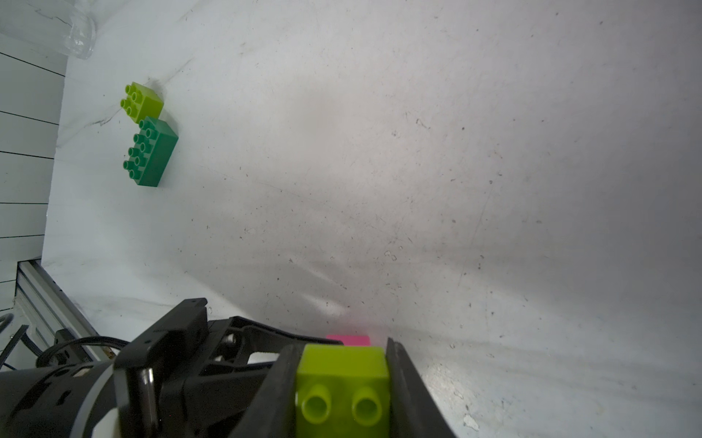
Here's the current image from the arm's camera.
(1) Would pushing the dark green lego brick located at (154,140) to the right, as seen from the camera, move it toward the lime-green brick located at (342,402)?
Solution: yes
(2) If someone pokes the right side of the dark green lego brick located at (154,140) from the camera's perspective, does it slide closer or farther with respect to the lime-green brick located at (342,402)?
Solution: farther
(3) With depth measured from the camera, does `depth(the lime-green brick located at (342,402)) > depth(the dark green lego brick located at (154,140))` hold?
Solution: no
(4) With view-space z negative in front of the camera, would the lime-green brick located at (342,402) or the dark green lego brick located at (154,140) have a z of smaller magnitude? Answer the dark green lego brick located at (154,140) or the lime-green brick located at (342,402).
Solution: the lime-green brick
